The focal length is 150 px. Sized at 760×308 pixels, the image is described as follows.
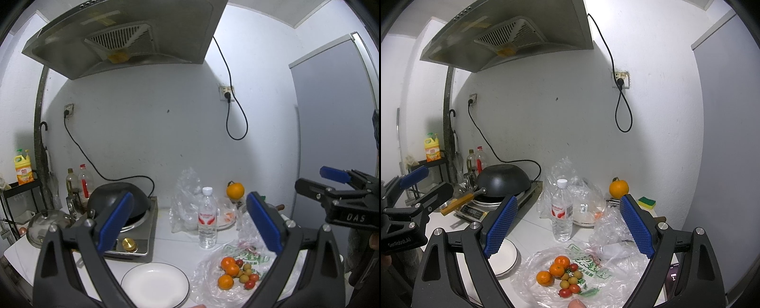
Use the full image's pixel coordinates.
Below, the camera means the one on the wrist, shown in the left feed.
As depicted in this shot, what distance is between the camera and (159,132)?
2.472ft

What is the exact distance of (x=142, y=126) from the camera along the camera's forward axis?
2.439 feet

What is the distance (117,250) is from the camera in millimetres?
329

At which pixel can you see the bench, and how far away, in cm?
(170, 239), 49.5 cm

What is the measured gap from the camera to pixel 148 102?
73.6 cm

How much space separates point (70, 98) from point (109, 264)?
3.200 feet

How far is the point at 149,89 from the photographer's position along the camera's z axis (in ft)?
2.397

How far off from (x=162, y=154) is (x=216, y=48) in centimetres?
73.9

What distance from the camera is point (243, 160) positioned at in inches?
31.67

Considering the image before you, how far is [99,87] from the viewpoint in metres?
0.700

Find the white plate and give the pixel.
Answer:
(155, 284)

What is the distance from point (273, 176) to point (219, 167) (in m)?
0.399

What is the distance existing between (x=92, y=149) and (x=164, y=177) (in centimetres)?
46.7

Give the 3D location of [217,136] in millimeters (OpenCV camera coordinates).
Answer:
(161, -89, 781)

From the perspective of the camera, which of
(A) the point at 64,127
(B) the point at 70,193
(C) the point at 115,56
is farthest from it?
(A) the point at 64,127

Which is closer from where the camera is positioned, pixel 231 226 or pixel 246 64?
pixel 231 226

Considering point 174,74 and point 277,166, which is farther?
point 277,166

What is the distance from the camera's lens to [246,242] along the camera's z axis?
370mm

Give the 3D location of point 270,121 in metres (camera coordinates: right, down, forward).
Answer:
(0.519, -0.196, 0.802)
